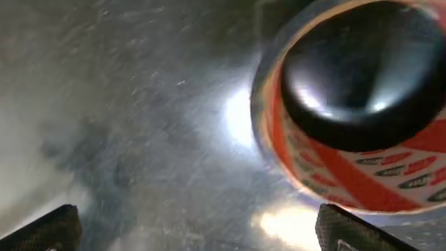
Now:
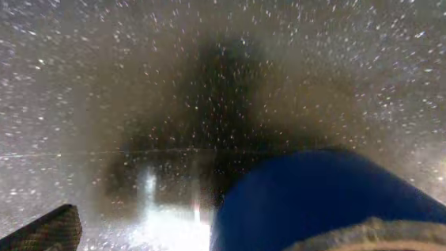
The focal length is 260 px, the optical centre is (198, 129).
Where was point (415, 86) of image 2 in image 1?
out of view
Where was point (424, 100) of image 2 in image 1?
out of view
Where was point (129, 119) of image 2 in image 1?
out of view
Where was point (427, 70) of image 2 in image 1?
out of view
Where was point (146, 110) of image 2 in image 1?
out of view
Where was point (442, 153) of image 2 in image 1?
out of view
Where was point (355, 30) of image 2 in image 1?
out of view
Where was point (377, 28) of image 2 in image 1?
out of view
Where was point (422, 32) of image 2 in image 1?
out of view
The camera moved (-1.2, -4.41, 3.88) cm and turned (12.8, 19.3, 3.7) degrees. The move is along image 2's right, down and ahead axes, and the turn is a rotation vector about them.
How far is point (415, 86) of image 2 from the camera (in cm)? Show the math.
Same point in image 1: out of view, so can't triangulate
Depth ~ 9.6 cm
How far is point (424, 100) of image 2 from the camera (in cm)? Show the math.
Same point in image 1: out of view, so can't triangulate
Depth ~ 9.7 cm
